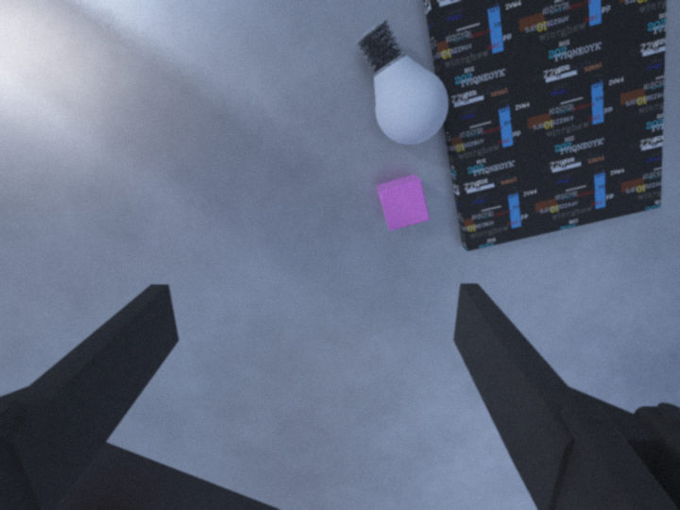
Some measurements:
Operator: Ignoring left-right and up-down, how far ahead of the fingers along the tool axis is the block, in mm? Roughly is fine.
Robot: 168
Operator: Would a 200 millimetres advance of the TCP along its approach vector fall short of the bulb?
Robot: No.
Operator: What is the depth gap between the gripper fingertips and the book, along the approach direction only, in mm? Roughly is fine.
Robot: 186
Operator: How far does the hand have to reach forward to get level with the point at (331,500), in mm? Roughly is fine.
Robot: 195
Operator: Fingertips: closer than 300 millimetres to the point at (173,161)?
Robot: Yes.
Operator: tcp to the point at (71,253) along the approach axis, how far
(in mm) Roughly is fine.
Robot: 204
Operator: what correction lines the end effector up with the block? horizontal and vertical
(in mm) Roughly is fine.
Robot: 57 to the right, 1 up
Operator: How far must the end effector travel sideways and vertically to aim directly at the book, in mm? Roughly is fine.
Robot: 165 to the right, 66 up
